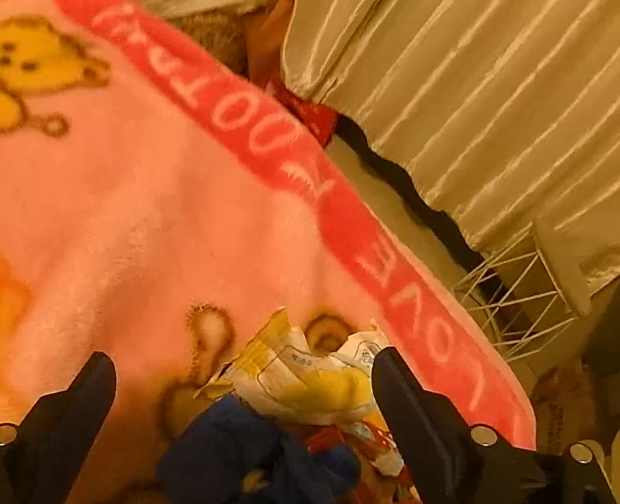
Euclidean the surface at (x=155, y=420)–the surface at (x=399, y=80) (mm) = 1307
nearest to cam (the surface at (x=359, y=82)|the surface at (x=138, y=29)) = surface at (x=138, y=29)
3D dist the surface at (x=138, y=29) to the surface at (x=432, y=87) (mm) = 1097
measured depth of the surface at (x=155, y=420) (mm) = 138
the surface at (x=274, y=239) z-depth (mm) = 222
